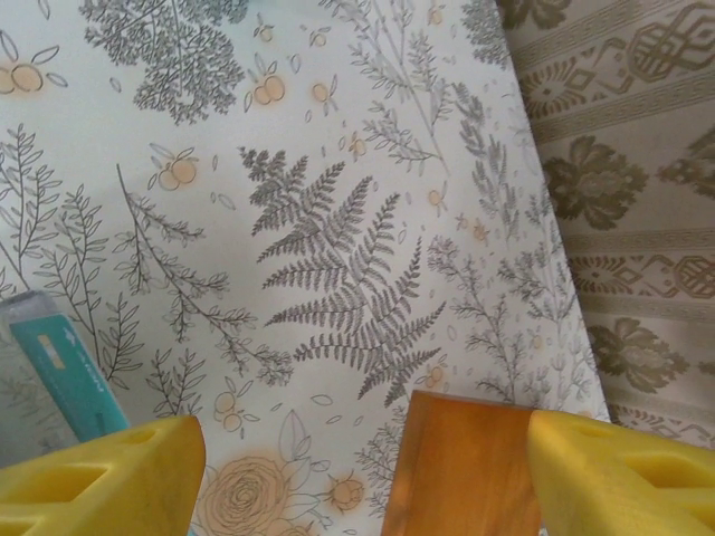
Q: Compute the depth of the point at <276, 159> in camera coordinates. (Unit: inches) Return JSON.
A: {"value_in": 8.3}
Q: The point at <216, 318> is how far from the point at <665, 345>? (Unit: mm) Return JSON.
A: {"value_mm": 314}
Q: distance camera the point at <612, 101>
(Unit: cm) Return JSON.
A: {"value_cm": 27.0}
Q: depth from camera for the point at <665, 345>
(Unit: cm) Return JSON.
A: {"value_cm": 31.6}
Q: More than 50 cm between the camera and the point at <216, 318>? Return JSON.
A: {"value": false}
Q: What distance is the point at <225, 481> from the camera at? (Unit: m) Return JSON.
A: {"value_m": 0.200}
